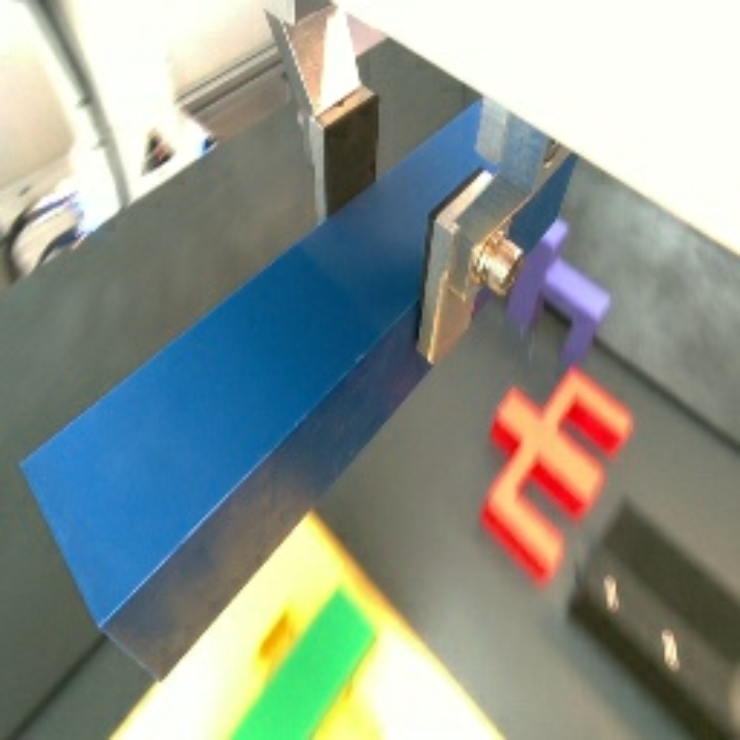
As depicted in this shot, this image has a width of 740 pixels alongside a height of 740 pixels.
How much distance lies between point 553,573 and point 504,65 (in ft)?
1.31

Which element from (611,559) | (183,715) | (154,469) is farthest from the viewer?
(611,559)

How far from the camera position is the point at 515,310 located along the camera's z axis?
53.0 centimetres

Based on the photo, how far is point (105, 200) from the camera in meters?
0.49

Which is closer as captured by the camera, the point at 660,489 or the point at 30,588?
the point at 30,588

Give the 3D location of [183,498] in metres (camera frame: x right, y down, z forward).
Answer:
(-0.042, 0.022, 0.108)

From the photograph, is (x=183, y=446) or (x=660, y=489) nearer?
(x=183, y=446)

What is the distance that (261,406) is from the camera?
12.1cm

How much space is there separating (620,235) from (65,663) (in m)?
0.62

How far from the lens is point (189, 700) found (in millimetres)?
302

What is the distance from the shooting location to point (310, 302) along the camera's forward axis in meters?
0.14

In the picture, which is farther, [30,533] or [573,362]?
[573,362]

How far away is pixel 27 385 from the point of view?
337 millimetres

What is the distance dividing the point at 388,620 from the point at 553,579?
0.17 meters

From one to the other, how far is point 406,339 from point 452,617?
293 millimetres

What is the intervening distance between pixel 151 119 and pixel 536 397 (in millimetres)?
472

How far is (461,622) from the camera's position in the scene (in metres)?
0.38

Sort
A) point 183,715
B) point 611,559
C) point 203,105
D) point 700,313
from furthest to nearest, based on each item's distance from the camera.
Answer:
point 203,105, point 700,313, point 611,559, point 183,715

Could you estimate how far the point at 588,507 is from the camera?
43.0 cm

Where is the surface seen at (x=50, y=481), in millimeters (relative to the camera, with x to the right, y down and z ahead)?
(-76, 20, 109)

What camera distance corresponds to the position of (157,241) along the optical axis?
387 mm

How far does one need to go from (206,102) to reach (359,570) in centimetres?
68.0

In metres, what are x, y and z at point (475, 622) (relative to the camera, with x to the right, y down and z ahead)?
(0.096, 0.158, 0.380)
